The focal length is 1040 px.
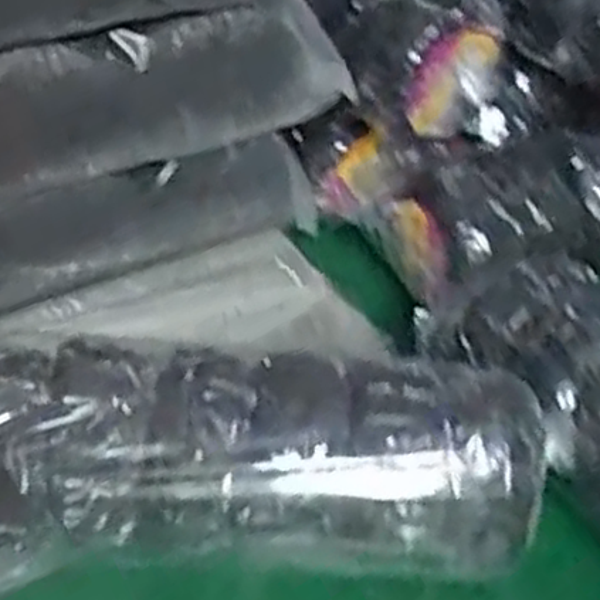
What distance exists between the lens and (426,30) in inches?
43.62

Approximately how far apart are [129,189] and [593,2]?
1.939 ft

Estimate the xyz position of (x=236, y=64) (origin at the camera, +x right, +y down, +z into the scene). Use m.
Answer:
(-0.069, -0.253, 1.120)

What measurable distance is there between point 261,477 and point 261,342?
37.6 cm

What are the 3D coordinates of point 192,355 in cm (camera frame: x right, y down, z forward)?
(-10.0, 5.2, 96.8)

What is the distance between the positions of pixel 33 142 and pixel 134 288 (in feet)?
0.989

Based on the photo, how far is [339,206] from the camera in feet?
4.418

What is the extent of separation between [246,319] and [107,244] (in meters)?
0.212

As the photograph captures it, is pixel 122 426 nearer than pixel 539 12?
Yes

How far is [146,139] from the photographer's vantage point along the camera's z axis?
1.091 m

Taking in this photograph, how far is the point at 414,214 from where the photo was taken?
1223 millimetres

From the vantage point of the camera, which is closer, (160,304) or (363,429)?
(363,429)

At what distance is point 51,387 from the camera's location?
2.982 ft

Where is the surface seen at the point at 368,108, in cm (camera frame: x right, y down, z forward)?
(7.6, -21.4, 116.2)

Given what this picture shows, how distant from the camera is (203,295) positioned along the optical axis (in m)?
1.284

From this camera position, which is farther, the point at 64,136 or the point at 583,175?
the point at 583,175

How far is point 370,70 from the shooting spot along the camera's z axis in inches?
44.95

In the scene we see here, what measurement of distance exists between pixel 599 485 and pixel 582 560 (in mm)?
97

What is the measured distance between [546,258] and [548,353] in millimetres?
135

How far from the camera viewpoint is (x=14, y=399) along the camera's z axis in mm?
897

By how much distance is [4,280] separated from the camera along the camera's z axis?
4.011 feet

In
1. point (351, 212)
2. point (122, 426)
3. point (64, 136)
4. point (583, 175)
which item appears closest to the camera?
point (122, 426)

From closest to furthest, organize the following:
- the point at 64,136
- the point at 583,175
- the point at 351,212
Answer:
the point at 64,136 → the point at 583,175 → the point at 351,212
